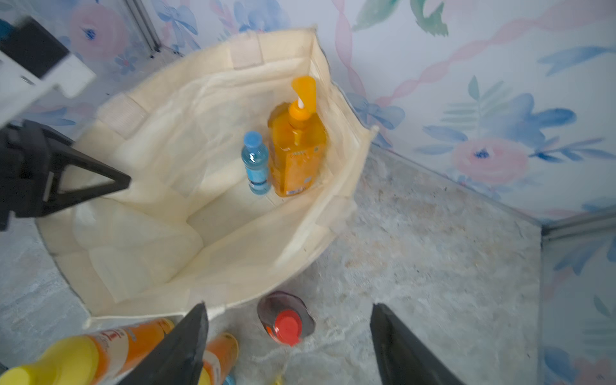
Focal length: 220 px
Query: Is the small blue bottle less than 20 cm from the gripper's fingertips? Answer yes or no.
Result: No
